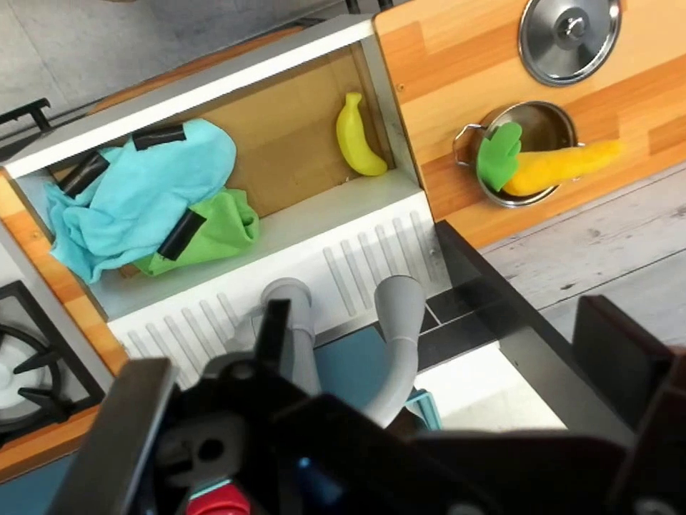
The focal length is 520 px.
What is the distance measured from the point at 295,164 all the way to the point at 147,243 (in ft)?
0.59

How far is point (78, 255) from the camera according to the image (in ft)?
1.55

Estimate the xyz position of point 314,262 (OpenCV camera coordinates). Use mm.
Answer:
(-27, 5, 511)

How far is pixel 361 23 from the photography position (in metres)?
0.43

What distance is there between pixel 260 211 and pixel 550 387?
349 mm

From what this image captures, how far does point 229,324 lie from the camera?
51.9 cm

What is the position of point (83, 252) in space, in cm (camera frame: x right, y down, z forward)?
(-24.0, -0.4, 48.8)

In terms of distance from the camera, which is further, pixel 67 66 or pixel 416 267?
pixel 67 66

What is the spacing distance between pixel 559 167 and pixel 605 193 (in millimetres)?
112

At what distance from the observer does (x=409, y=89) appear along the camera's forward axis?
456 mm

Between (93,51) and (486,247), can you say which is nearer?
(486,247)

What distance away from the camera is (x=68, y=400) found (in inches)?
19.52

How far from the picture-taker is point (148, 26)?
2.965 ft

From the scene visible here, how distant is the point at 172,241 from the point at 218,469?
38.7cm

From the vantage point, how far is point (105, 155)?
504 millimetres

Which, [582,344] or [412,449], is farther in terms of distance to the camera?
[582,344]

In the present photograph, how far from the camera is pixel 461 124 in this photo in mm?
480
